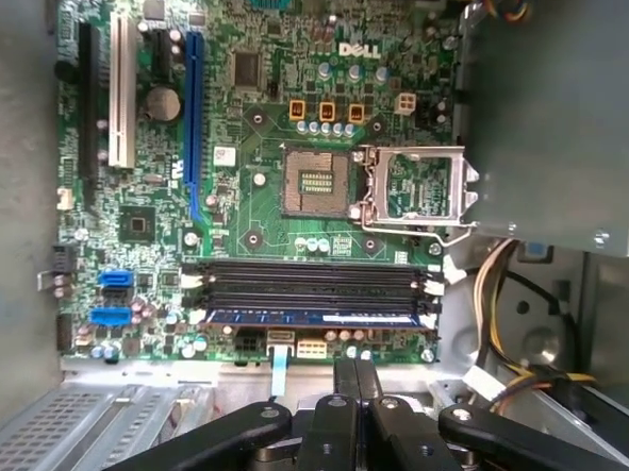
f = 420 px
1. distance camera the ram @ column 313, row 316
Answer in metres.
It's 0.258 metres away.
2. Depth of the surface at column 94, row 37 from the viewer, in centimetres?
That's 24.6 centimetres.
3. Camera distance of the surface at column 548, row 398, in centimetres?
Somewhere near 23.5 centimetres.
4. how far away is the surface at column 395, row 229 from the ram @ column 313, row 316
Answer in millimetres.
About 77 millimetres.
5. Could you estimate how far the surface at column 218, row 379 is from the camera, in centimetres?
It's 28.9 centimetres away.
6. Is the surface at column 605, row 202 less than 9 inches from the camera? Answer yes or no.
yes
